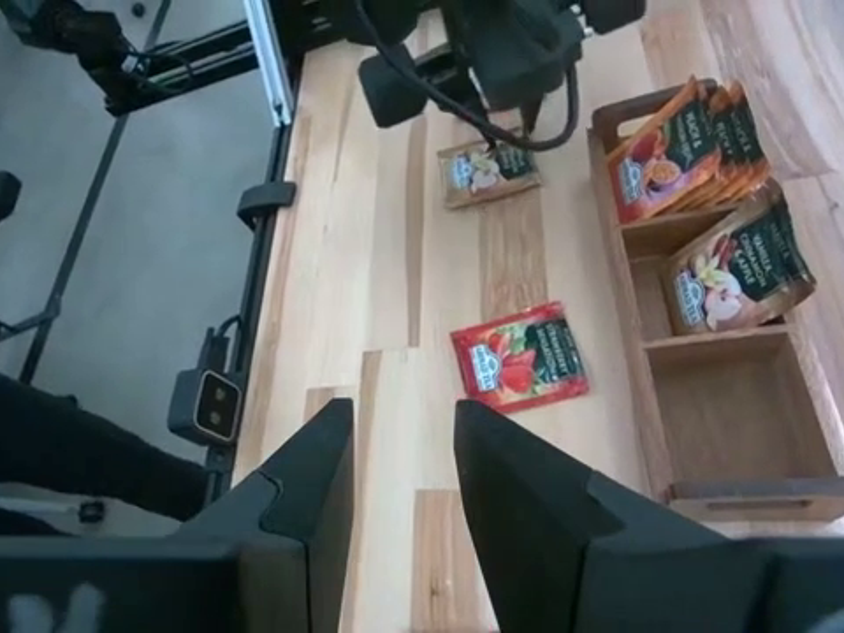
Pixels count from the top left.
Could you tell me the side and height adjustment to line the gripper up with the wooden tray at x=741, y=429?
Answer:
Jog 196 mm to the right and 104 mm down.
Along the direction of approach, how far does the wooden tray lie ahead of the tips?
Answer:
That'd be 164 mm.
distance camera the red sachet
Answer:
Close to 371 mm.
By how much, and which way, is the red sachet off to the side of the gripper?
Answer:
98 mm to the right, approximately.
